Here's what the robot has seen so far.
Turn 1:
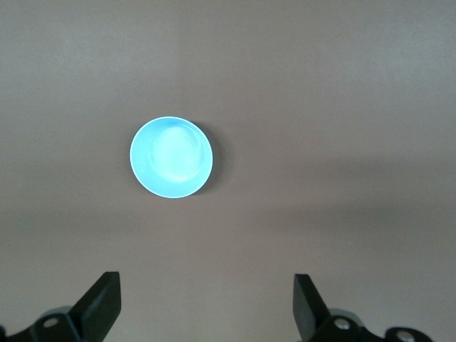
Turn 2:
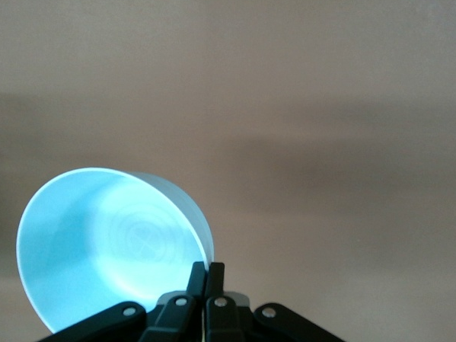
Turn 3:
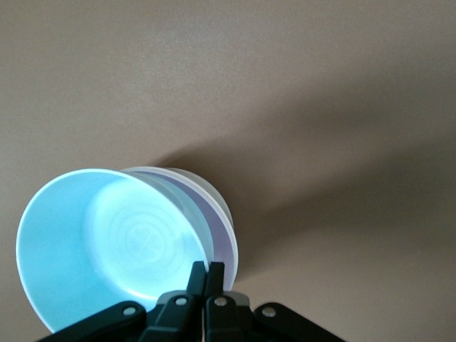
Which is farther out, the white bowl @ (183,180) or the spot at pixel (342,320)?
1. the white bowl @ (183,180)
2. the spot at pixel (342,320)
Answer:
2. the spot at pixel (342,320)
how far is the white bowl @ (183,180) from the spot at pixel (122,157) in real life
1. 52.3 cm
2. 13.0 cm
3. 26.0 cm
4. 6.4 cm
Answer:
4. 6.4 cm
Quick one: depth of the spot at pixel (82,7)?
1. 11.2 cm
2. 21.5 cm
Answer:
2. 21.5 cm
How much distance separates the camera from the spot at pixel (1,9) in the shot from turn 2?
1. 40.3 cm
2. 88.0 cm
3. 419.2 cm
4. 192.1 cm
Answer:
1. 40.3 cm
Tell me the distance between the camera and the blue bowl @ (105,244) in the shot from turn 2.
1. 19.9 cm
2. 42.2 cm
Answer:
1. 19.9 cm
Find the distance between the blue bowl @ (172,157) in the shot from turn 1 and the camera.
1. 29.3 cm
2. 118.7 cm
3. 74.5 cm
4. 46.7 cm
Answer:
4. 46.7 cm
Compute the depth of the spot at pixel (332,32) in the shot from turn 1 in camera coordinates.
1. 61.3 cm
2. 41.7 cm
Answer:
2. 41.7 cm
